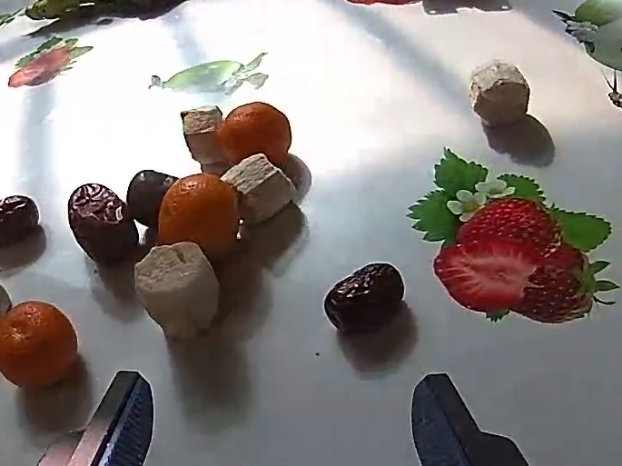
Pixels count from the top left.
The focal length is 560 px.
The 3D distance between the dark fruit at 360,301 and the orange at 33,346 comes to 11.4 centimetres.
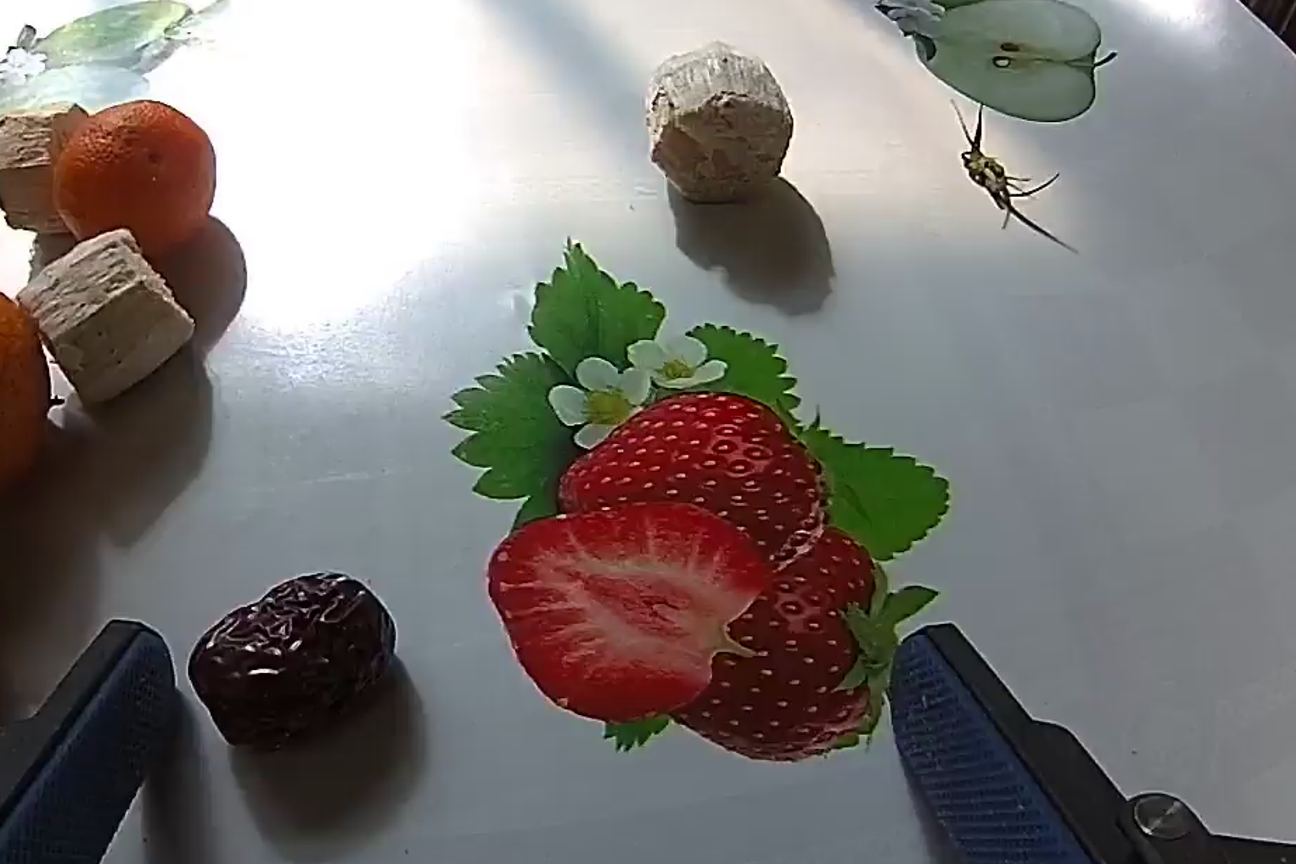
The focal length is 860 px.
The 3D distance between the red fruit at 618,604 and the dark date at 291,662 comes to 4.6 centimetres.
